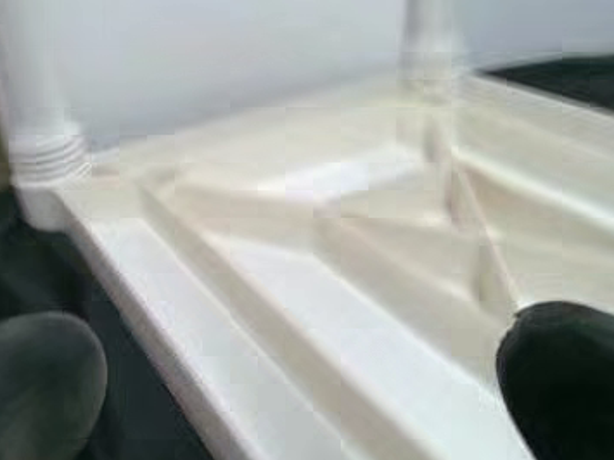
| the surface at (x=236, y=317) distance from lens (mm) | 312 |
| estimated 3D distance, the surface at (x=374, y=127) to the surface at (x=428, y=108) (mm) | 46 |
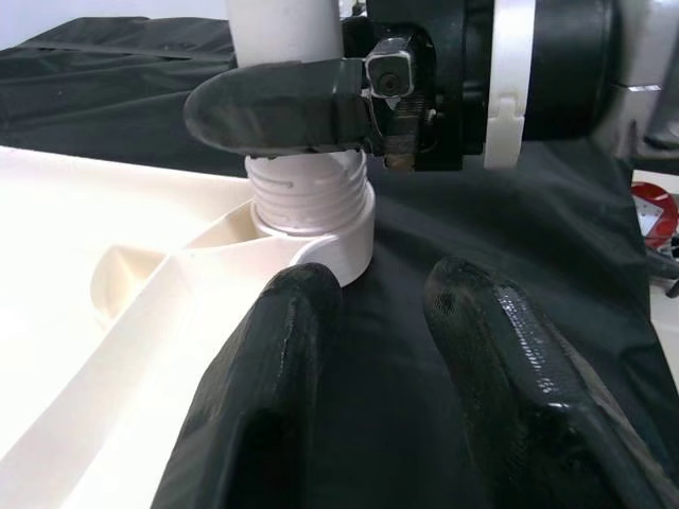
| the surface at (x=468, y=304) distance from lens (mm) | 74 |
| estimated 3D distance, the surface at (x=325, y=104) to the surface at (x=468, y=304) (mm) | 72 |
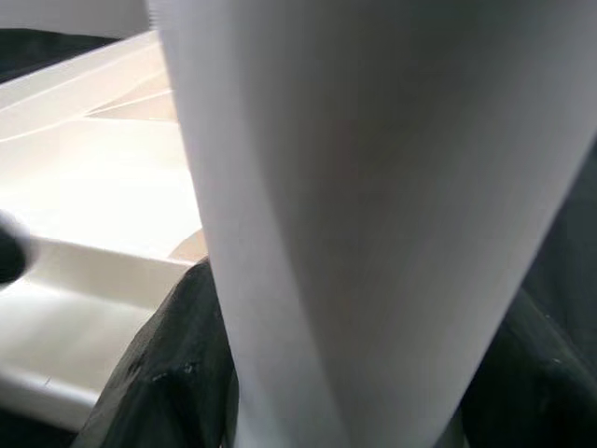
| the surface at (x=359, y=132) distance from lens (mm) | 45 |
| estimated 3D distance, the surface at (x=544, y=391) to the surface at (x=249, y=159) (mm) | 55 |
